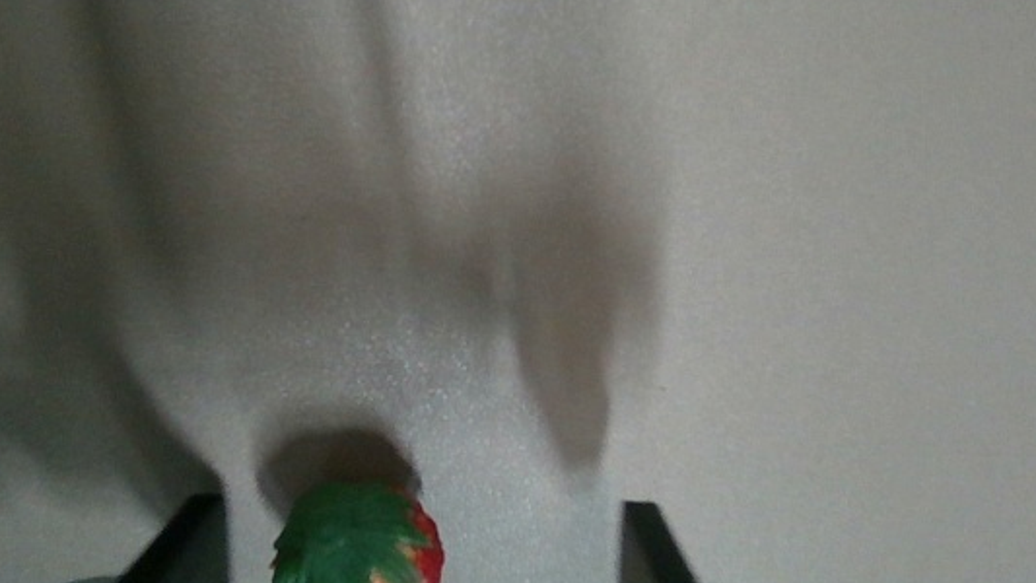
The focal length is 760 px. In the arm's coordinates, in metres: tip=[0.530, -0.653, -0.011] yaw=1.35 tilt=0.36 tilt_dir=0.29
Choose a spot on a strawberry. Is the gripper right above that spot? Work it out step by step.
Strawberry: pixel (360, 558)
Where the gripper would land: (425, 551)
Offset right in the image ≈ -0.014 m
Offset up in the image ≈ 0.025 m
Image right, in the arm's axes = (cos(yaw), sin(yaw)) = (cos(1.35), sin(1.35)) = (0.219, 0.976)
Image up, in the arm's axes = (-sin(yaw), cos(yaw)) = (-0.976, 0.219)
Move = offset right · image right + offset up · image up = -0.014 · (0.219, 0.976) + 0.025 · (-0.976, 0.219) = (-0.027, -0.008) m
Goal = tip + move = (0.530, -0.653) + (-0.027, -0.008) = (0.503, -0.661) m
Length of the move = √((-0.027)² + (-0.008)²) = 0.028 m
Lined up (within 0.02 m)? 0.028 ≥ 0.02, so no
